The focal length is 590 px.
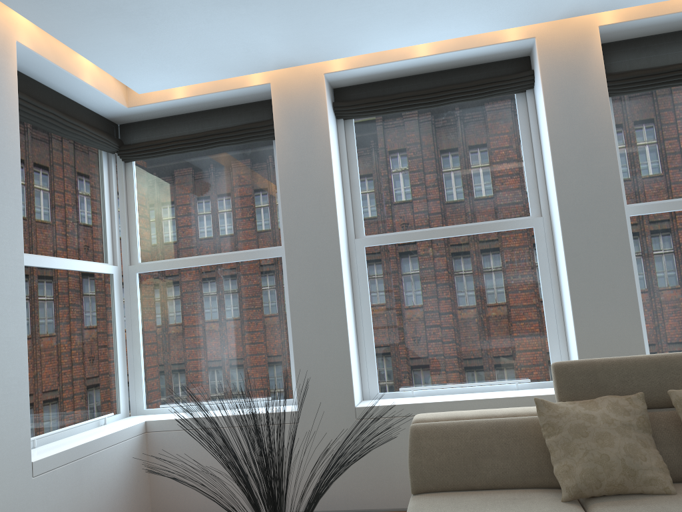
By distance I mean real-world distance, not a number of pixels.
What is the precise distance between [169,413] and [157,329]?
25.7 inches

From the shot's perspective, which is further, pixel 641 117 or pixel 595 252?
pixel 641 117

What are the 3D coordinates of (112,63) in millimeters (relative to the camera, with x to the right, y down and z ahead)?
(-1443, -1212, 3726)

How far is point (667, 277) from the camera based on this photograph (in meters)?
3.95

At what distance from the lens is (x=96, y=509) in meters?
3.58

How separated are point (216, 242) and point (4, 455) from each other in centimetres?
214

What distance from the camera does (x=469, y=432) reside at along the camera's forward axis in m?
2.99

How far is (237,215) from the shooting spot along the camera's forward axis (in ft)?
15.2

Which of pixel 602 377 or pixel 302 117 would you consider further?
pixel 302 117

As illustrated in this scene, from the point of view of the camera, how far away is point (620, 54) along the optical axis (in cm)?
409

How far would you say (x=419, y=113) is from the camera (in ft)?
14.5

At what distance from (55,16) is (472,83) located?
2.66 meters

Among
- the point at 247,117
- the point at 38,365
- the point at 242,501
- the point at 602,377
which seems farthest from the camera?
the point at 247,117

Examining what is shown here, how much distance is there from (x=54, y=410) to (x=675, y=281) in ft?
13.6

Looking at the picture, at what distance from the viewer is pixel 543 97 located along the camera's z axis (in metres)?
3.88

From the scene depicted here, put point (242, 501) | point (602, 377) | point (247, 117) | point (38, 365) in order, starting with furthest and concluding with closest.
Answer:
point (247, 117)
point (242, 501)
point (38, 365)
point (602, 377)

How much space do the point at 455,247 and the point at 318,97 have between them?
1.45 metres

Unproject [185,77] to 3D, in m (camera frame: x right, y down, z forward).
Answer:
(-1.06, -1.22, 4.03)

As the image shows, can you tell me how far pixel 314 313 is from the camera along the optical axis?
4055mm

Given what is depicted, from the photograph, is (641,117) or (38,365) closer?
(38,365)

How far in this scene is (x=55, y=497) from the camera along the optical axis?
3246mm

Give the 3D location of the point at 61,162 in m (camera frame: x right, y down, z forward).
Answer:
(-1.99, -0.67, 4.20)

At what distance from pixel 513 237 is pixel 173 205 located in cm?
264
